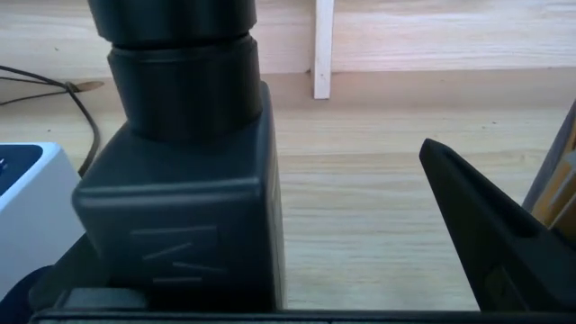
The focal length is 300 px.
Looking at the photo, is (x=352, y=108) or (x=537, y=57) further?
(x=537, y=57)

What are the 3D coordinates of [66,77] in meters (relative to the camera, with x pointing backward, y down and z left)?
(-0.451, -0.131, 0.336)

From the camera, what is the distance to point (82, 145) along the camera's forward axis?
10.87 inches

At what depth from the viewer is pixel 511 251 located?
72mm

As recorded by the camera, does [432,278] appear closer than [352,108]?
Yes

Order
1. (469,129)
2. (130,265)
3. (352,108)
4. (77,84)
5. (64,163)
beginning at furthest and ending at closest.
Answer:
(77,84) → (352,108) → (469,129) → (64,163) → (130,265)

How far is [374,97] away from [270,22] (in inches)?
6.76

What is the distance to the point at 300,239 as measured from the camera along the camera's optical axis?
0.556ft

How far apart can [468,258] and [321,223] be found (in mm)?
95

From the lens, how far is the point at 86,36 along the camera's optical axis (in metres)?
0.416

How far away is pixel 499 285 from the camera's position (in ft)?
0.252

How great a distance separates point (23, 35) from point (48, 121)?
199 millimetres

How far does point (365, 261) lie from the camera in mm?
156

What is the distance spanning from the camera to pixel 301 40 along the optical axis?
0.393 m

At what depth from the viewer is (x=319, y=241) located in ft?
0.551

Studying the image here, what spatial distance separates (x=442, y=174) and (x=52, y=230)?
0.161m

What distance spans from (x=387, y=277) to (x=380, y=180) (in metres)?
0.079

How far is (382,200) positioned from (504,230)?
116 millimetres

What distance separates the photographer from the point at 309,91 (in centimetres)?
35.5

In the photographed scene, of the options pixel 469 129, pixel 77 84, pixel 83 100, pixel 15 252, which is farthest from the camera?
pixel 77 84

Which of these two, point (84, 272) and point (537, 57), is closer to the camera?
point (84, 272)

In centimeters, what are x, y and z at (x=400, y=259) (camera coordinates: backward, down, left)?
(-15.5, 5.1, -6.0)

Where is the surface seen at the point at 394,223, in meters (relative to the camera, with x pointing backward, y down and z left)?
(-0.176, 0.036, -0.065)
